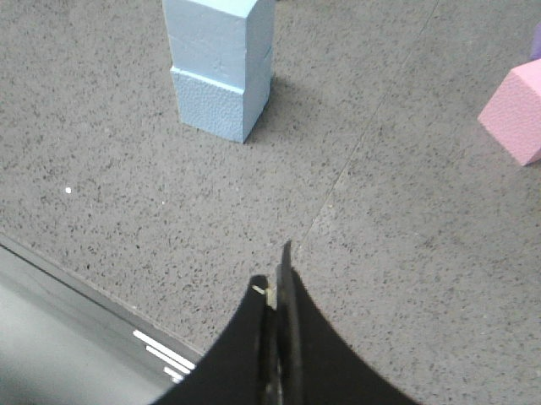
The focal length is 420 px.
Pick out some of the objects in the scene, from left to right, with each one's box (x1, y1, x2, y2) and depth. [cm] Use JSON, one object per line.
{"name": "light blue block", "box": [163, 0, 275, 89], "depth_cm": 27.8}
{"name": "light blue block", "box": [171, 49, 272, 143], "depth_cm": 32.9}
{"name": "pink block", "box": [478, 59, 541, 165], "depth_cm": 35.3}
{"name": "purple block", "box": [530, 22, 541, 61], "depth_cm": 44.3}

